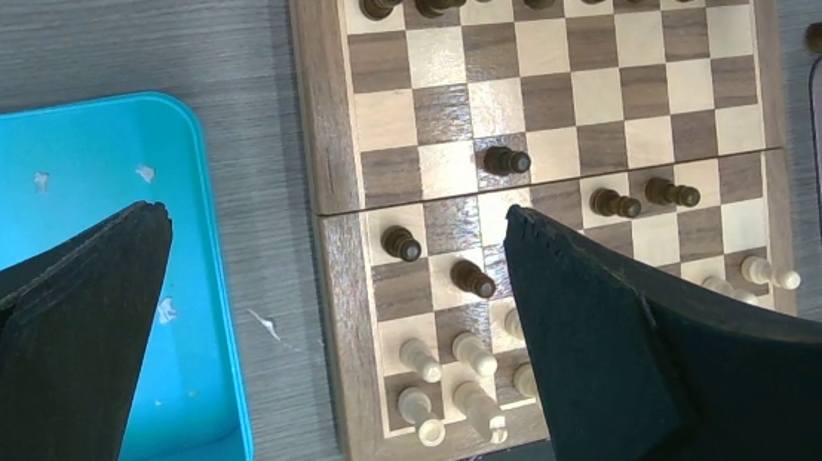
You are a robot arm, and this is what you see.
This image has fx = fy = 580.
The approach depth from the fingertips to the board at column 619, row 94 is about 14.6 cm.
To center on the dark brown pawn at column 468, row 276, the arm must translate right.
The range from the camera to the dark brown pawn at column 468, row 276 is 29.8 cm.
